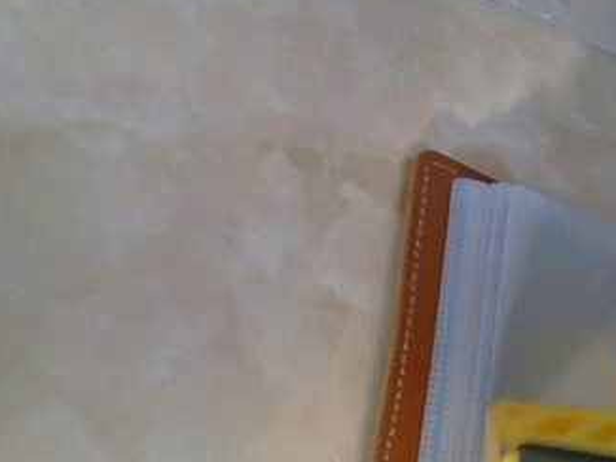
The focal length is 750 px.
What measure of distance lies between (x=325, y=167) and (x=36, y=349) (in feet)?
0.269

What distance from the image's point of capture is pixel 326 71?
7.59 inches

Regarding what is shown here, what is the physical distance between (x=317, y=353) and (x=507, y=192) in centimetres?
7.3

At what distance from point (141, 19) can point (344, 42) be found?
0.181 feet

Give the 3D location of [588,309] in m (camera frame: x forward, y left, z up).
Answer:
(0.220, -0.082, -0.023)

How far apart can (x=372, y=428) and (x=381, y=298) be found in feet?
0.107

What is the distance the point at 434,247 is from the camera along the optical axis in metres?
0.196

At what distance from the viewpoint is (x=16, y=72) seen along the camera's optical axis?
0.152m

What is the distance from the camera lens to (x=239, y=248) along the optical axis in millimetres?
172

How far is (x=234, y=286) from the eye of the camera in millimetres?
170

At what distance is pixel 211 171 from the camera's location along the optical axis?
0.562 feet

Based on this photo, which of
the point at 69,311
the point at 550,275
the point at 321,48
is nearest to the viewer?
the point at 69,311

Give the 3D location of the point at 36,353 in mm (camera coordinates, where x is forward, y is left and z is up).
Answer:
(145, 54, -24)

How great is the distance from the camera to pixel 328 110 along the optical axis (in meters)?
0.191

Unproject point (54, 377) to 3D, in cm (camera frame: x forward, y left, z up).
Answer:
(14.6, 5.1, -2.9)

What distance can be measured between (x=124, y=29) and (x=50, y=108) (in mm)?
26

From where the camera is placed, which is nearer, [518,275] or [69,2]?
[69,2]

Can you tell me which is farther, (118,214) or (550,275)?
(550,275)

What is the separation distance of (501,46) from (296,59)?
0.074m

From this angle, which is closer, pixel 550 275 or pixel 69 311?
pixel 69 311

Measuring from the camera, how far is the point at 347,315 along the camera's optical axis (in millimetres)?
184

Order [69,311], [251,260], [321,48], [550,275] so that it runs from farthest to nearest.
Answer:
[550,275]
[321,48]
[251,260]
[69,311]

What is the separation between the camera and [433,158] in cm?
19.8
